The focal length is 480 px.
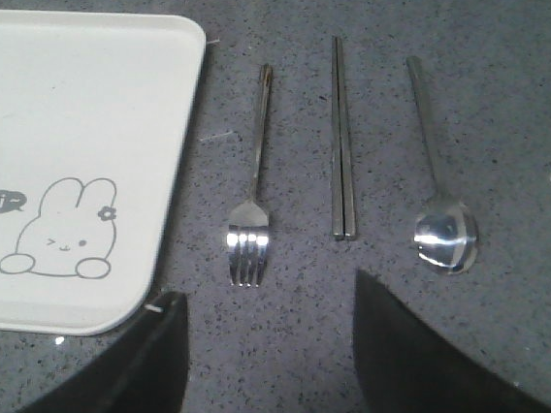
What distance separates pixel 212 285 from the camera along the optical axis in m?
0.277

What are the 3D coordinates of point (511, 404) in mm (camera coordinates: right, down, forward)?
(32, 27, 68)

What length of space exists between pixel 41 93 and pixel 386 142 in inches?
10.24

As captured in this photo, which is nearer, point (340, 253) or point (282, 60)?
point (340, 253)

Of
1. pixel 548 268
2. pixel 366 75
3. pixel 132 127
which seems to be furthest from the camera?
pixel 366 75

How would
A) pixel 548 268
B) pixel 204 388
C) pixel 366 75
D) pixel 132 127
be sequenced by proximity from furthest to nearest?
pixel 366 75, pixel 132 127, pixel 548 268, pixel 204 388

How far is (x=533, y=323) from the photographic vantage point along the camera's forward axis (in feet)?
0.867

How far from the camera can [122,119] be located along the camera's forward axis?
34.4 centimetres

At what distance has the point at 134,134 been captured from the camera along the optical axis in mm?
337

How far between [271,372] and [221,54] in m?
0.250

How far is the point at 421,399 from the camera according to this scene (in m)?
0.074

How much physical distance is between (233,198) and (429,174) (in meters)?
0.130

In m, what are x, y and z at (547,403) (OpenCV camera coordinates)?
(0.134, 0.097, 0.243)

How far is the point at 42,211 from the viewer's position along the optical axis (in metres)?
0.303

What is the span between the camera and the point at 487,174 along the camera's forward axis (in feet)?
1.037

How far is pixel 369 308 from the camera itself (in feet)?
0.332

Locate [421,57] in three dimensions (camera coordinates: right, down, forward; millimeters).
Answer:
(115, -117, 377)

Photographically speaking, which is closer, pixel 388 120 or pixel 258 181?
pixel 258 181

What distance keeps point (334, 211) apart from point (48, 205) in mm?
183

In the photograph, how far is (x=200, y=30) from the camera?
381 mm

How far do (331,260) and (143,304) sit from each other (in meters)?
0.112

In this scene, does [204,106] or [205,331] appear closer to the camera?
[205,331]

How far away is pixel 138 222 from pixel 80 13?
0.700 ft
